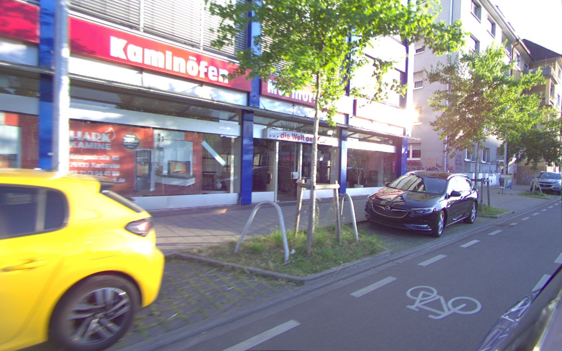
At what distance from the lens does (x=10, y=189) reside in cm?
221

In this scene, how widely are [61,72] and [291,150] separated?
1192cm

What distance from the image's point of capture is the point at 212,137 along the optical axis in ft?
36.5

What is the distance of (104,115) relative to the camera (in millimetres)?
7009

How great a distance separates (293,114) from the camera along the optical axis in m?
9.45

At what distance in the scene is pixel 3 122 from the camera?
595 cm

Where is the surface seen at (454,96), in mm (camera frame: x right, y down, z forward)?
(6562, -2705, 10737)

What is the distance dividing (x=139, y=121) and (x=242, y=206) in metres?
3.74

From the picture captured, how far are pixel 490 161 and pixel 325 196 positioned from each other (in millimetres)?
22062

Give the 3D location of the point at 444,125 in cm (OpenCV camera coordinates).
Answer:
(626, -170, 1087)

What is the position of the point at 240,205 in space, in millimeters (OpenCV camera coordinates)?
(-1187, 1029, 9335)

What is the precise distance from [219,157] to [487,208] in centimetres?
1010

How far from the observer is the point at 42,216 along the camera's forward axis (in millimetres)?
2257

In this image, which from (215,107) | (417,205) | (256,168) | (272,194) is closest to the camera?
(417,205)

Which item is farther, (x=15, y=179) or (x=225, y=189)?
(x=225, y=189)

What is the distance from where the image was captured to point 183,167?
841 cm

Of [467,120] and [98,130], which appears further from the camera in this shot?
[467,120]

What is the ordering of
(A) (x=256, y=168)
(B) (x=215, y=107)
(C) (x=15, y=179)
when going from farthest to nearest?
(A) (x=256, y=168)
(B) (x=215, y=107)
(C) (x=15, y=179)

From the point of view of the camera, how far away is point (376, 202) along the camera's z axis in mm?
7324

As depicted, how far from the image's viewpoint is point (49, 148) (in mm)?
6305

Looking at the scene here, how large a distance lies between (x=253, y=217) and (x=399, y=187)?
4.16 m

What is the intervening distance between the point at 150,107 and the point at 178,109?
877 mm

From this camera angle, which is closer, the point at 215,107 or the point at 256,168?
the point at 215,107
